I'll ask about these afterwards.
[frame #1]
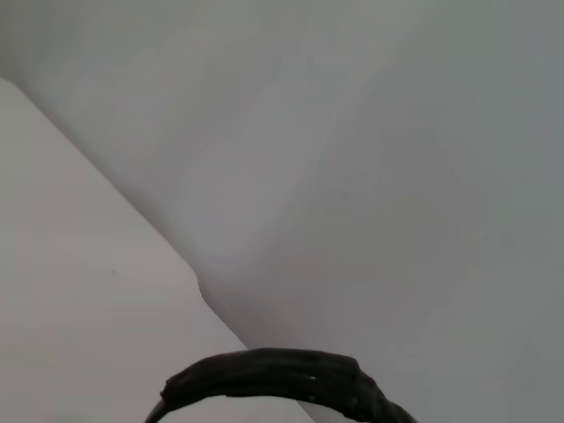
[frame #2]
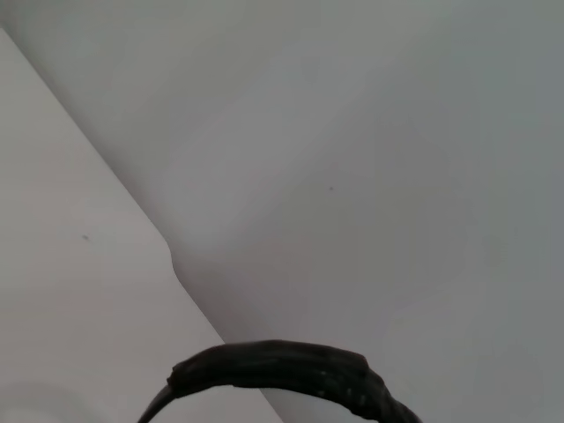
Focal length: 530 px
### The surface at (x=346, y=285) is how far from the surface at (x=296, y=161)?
122mm or so.

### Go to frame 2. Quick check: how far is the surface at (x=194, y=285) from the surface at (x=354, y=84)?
Best guess: 246mm.

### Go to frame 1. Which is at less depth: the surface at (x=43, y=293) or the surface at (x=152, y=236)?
The surface at (x=43, y=293).

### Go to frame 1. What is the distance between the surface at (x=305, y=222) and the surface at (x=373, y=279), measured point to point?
They're about 82mm apart.

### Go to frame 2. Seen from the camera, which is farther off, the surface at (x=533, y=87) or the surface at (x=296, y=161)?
I'd go with the surface at (x=296, y=161).

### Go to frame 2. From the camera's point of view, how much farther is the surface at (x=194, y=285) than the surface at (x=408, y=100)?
Close to 83mm.

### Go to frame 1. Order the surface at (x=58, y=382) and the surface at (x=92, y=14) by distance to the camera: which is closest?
The surface at (x=58, y=382), I think.

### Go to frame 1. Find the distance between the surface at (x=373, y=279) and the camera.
Approximately 459mm.

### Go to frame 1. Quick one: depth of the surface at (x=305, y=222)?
Around 493mm.

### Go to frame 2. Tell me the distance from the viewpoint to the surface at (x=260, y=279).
The surface at (x=260, y=279) sits about 500mm away.

